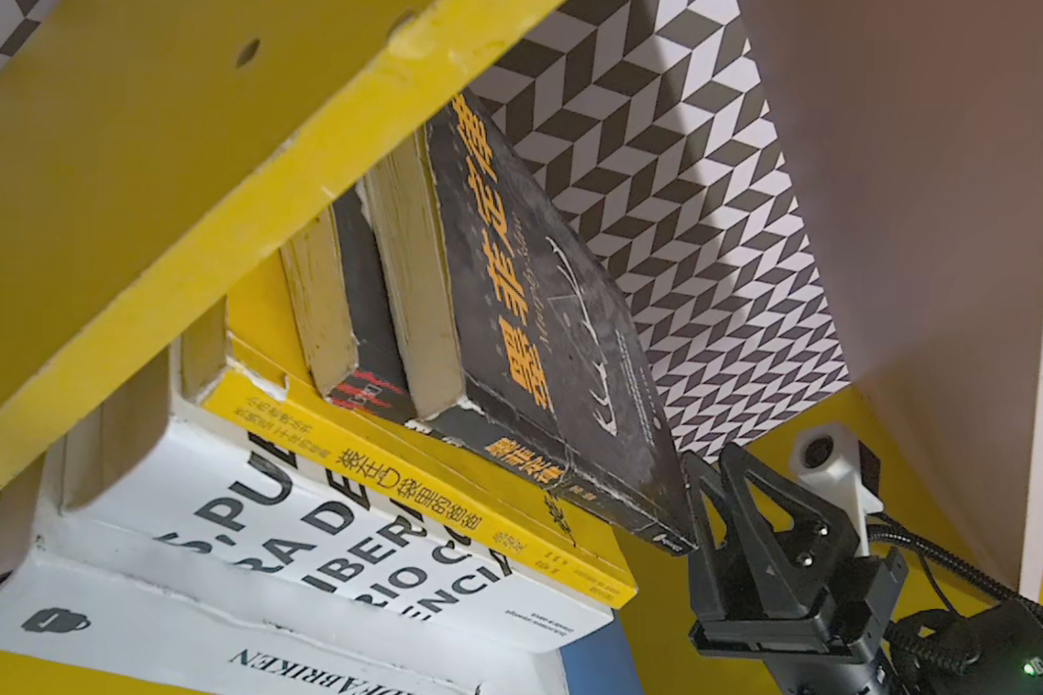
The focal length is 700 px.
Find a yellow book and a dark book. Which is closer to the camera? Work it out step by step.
Yellow book: pixel (243, 371), depth ≈ 15.4 cm
Dark book: pixel (334, 271), depth ≈ 17.8 cm
Depths: 15.4 < 17.8
Closer: yellow book
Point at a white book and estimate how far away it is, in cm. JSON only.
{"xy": [173, 475], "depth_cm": 16.3}
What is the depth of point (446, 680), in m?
0.27
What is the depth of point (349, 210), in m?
0.19
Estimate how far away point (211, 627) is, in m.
0.20
